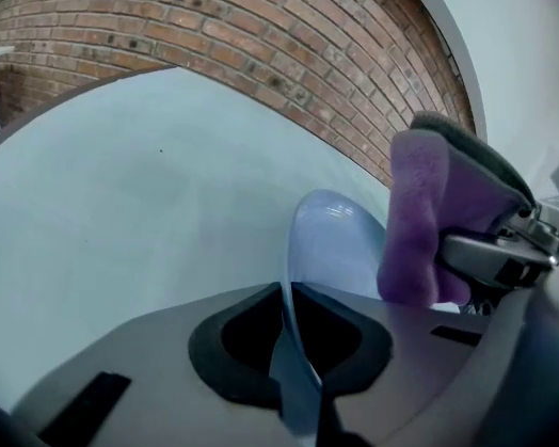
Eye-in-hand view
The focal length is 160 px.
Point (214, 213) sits 14.1 centimetres from the camera.
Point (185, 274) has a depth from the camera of 10.1 centimetres.
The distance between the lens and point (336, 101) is 45.1 centimetres.
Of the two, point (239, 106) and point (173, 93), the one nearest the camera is point (173, 93).
